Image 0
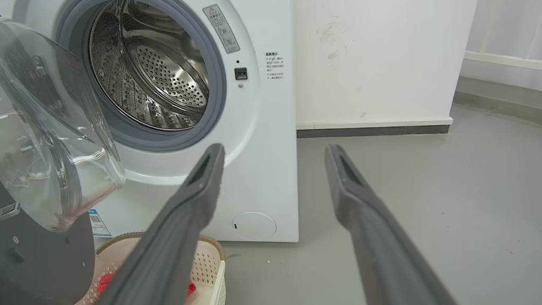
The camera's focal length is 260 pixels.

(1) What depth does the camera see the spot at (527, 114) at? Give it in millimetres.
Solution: 1181 millimeters
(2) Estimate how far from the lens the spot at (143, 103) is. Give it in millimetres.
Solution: 814 millimeters
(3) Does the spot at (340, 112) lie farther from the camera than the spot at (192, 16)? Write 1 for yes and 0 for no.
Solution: 1
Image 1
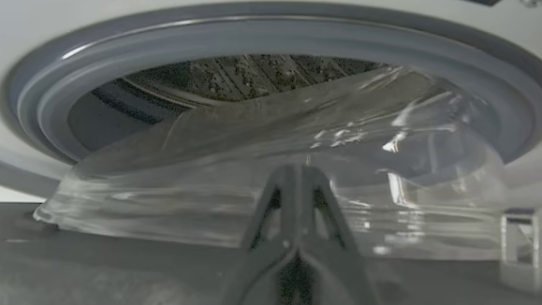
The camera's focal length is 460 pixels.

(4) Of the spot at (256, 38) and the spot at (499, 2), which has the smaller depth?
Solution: the spot at (499, 2)
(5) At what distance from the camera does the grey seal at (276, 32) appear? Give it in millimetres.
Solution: 181 millimeters
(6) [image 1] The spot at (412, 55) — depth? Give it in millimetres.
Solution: 188 millimeters
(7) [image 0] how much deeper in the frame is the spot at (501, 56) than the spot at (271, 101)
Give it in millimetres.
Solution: 819 millimeters
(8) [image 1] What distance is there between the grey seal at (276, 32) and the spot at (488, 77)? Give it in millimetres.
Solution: 99 millimeters
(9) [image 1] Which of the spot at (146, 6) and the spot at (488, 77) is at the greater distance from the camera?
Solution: the spot at (488, 77)
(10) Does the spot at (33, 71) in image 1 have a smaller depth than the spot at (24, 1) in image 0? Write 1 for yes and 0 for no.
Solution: 1
